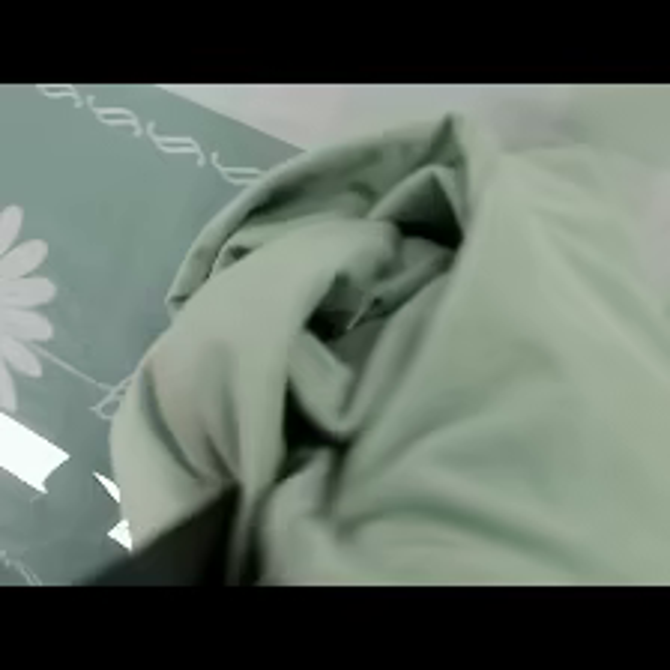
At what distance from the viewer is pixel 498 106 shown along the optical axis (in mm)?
251

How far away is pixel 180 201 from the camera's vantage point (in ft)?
0.98

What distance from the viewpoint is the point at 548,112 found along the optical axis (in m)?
0.24

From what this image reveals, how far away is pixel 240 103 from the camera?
29.0 centimetres

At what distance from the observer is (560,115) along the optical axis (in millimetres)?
243

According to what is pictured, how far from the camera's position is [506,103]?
0.25 m
